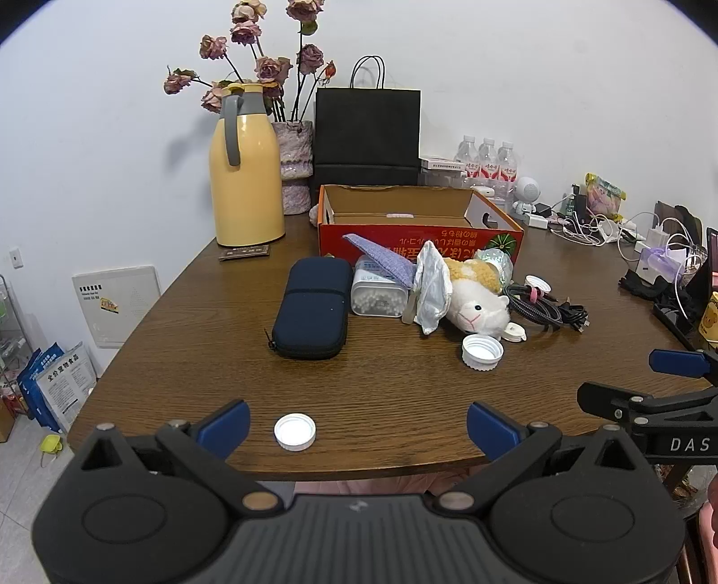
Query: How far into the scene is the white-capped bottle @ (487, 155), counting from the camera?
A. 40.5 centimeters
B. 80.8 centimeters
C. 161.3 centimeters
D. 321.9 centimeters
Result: B
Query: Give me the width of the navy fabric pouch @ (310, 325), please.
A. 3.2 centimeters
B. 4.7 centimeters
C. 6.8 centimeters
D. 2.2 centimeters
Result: C
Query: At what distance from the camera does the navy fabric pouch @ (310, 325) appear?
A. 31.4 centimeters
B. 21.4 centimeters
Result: A
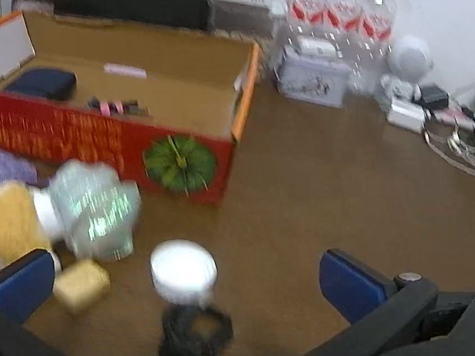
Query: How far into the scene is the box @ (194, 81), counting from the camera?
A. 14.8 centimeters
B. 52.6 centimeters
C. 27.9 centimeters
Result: B
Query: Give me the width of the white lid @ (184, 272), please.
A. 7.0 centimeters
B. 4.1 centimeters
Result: B
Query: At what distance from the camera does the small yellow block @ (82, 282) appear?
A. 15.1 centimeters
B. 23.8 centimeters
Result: B
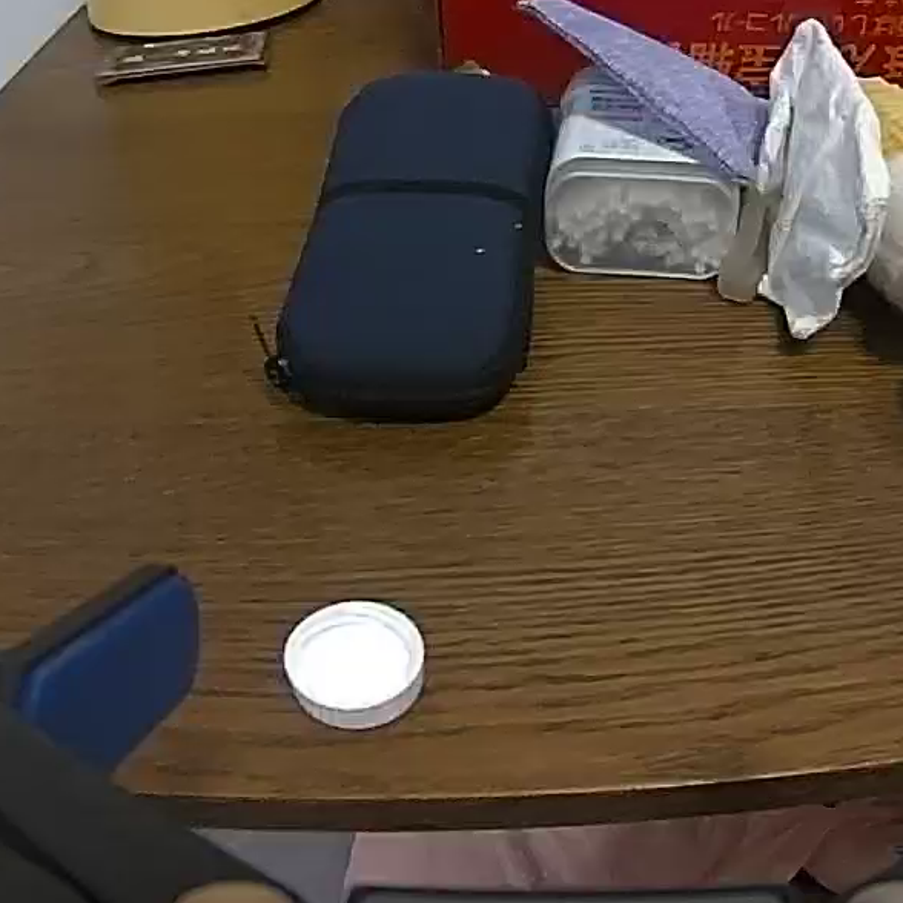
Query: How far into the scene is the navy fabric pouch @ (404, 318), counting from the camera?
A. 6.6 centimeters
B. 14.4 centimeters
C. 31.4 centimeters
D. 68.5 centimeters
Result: C
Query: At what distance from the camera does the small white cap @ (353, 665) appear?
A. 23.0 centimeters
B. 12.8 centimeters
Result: A
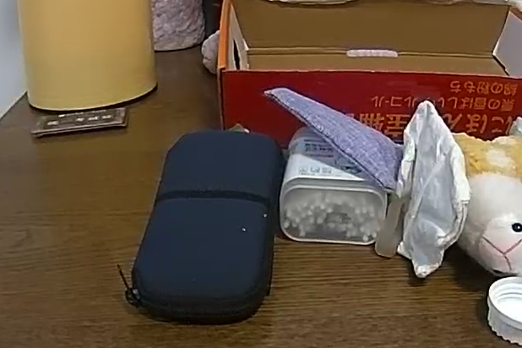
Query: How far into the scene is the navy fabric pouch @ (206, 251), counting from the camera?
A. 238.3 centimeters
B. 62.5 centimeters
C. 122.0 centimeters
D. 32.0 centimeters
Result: D
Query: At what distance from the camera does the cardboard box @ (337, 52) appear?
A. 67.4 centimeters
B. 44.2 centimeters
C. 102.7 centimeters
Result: A
